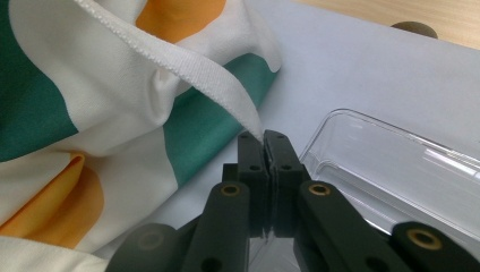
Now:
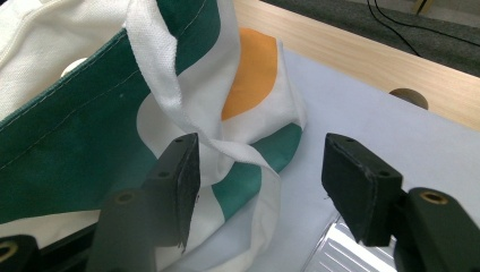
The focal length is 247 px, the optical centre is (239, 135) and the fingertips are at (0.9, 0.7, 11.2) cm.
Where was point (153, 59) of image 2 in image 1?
out of view
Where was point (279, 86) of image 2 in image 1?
[230, 7]
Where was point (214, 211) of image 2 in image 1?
[166, 173]
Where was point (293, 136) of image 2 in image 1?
[258, 74]
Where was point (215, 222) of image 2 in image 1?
[168, 187]
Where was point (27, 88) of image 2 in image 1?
out of view
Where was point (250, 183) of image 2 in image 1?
[209, 137]
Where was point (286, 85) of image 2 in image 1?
[240, 4]
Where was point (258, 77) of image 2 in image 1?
[205, 2]
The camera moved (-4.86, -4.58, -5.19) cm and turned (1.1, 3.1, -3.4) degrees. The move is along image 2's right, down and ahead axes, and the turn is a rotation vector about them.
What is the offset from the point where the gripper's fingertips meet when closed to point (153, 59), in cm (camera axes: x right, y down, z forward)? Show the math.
Match in image 1: out of view, so can't triangulate
Depth by eye ≈ 10.1 cm
Right of the camera = (x - centre x) × depth / focal length = (153 - 239) × 10.1 / 247 = -3.5 cm
Down from the camera = (y - centre y) × depth / focal length = (59 - 135) × 10.1 / 247 = -3.1 cm
Offset = (right, down, depth) - fingertips = (-3.5, -3.1, 10.1) - (0.9, 0.7, 11.2) = (-4.4, -3.8, -1.1) cm
Would closing now pinch that exact spot? no
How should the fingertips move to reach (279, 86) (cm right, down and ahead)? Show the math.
Match in image 1: (230, 7)
Lens distortion: small
Without the rotation = (230, 7) rotated by (-1.1, -3.1, 3.4) degrees = (224, 12)
Parallax in y = 12 - 86 = -74 px
Pixels from centre = 12 - 135 = -123 px
Depth = (focal length × move down - pixels from centre × move ahead) / parallax = (247 × (-4.58) - (-123) × (-5.19)) / (-74) = (-1131.26 - 638.37) / (-74) = -1769.63 / (-74) = 23.9 cm
Right of the camera = (x - centre x) × depth / focal length = (279 - 239) × 23.9 / 247 = 3.9 cm
Down from the camera = (y - centre y) × depth / focal length = (86 - 135) × 23.9 / 247 = -4.7 cm
Offset = (right, down, depth) - fingertips = (3.9, -4.7, 23.9) - (0.9, 0.7, 11.2) = (3.0, -5.4, 12.7) cm
Would closing now pinch that exact spot? no
